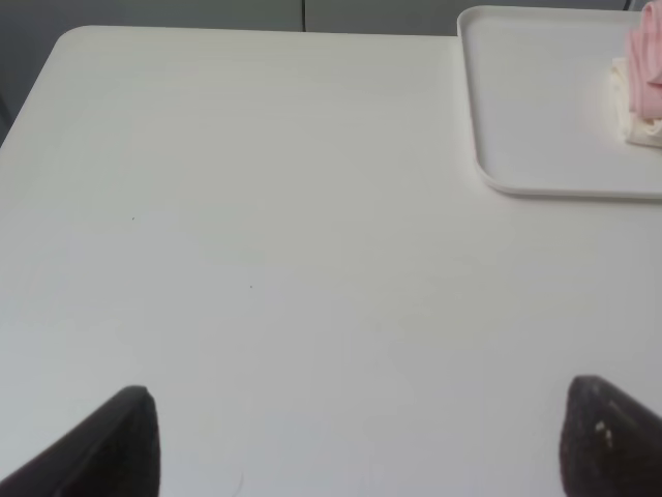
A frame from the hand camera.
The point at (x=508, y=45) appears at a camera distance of 630mm.
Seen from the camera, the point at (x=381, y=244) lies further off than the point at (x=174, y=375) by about 72mm.
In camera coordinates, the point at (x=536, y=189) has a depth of 499mm.
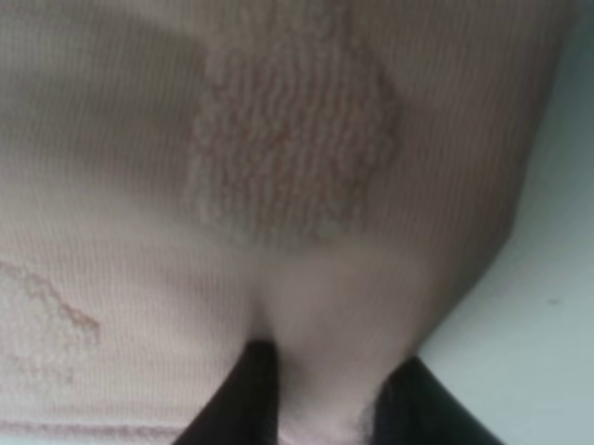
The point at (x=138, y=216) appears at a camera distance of 107mm.
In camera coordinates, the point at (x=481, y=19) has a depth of 90mm.
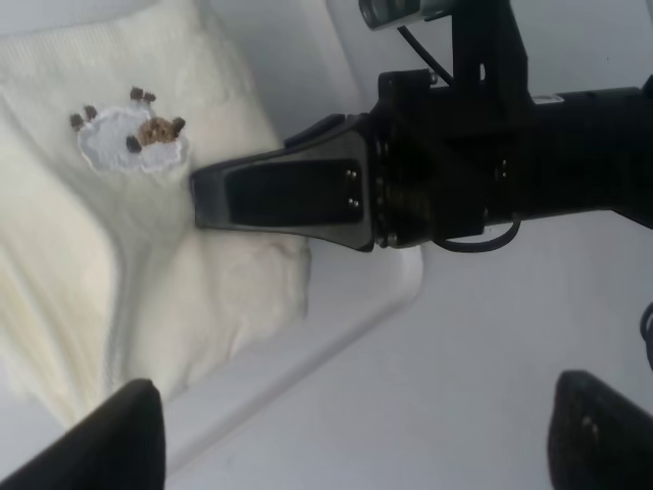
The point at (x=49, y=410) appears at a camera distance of 242mm.
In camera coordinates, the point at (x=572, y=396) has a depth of 111mm.
